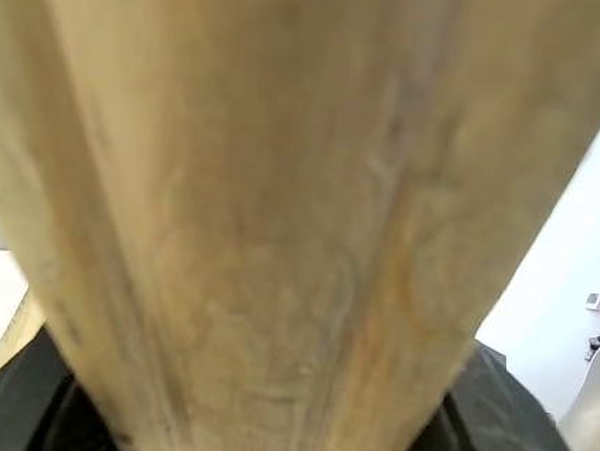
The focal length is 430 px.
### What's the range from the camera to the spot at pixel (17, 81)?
Somewhere near 0.045 metres.

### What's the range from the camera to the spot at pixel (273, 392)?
Somewhere near 0.062 metres.

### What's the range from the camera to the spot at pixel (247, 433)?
Somewhere near 0.064 metres.

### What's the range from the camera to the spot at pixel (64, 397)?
Somewhere near 0.062 metres.

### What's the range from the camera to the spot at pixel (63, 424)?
Somewhere near 0.062 metres.

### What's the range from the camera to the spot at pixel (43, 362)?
Somewhere near 0.066 metres.

